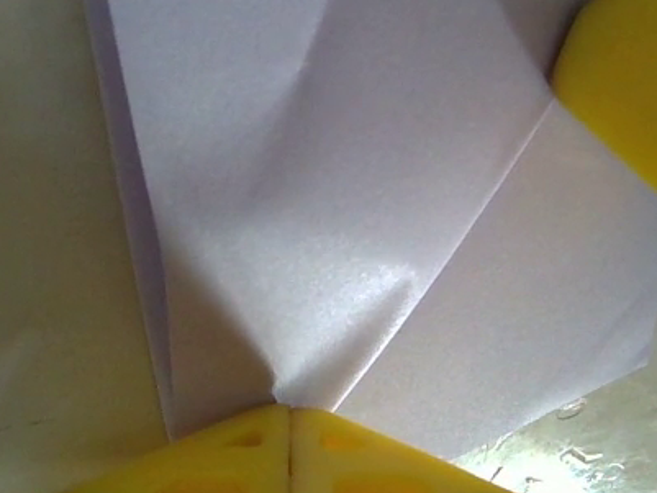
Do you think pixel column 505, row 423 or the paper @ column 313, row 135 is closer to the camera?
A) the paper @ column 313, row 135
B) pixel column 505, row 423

A

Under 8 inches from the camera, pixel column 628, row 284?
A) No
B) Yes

B

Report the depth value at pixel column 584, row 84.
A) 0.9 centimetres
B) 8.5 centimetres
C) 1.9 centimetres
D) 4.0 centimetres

B

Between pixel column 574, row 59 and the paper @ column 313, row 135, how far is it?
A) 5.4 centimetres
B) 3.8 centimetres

B

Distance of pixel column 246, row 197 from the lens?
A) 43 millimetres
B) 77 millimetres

B

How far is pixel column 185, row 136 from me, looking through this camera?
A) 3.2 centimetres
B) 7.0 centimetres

B

